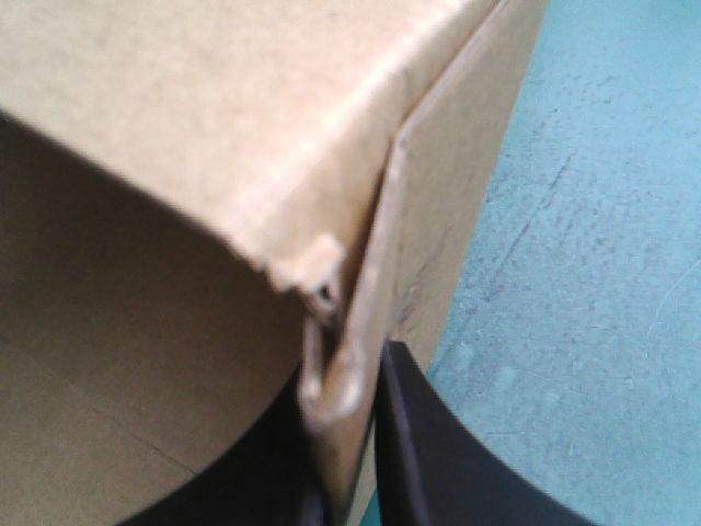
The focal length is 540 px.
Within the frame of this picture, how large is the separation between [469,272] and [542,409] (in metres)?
0.074

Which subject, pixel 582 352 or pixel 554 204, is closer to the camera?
pixel 582 352

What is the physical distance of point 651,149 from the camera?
31.6cm

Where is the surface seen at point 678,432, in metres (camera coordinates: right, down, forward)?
(0.143, 0.084, 0.236)

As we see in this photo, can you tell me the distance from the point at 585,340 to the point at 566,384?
0.081 ft

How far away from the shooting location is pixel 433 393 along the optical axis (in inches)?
3.74

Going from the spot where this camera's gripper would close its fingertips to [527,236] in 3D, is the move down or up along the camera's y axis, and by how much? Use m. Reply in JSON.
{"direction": "up", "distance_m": 0.033}

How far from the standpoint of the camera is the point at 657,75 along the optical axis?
0.344m

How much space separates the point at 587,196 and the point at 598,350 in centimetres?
9.0

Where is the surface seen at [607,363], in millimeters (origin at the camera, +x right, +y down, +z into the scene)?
(120, 59, 254)

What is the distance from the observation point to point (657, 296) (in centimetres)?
26.9

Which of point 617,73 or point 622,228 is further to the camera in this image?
point 617,73

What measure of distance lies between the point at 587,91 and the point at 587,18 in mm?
69

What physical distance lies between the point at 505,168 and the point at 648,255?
0.289 ft

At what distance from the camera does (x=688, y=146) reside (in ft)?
1.033

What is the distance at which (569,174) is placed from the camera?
31.1cm

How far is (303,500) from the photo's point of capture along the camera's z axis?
6.3 centimetres

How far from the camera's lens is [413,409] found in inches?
3.50

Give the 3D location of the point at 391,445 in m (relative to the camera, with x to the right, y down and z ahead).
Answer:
(0.007, 0.032, 0.084)

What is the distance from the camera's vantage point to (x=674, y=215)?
293 millimetres

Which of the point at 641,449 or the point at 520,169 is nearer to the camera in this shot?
the point at 641,449

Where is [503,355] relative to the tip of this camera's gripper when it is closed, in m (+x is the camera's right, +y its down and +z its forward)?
(0.072, 0.024, 0.137)

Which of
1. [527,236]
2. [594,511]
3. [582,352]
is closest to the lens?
[594,511]

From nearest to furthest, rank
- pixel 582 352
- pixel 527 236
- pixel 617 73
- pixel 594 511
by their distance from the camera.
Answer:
pixel 594 511 → pixel 582 352 → pixel 527 236 → pixel 617 73

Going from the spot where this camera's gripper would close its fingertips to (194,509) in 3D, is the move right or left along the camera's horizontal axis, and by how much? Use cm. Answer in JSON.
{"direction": "left", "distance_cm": 1.9}

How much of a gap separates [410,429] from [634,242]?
24.8 centimetres

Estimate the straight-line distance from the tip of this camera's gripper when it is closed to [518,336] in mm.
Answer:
164
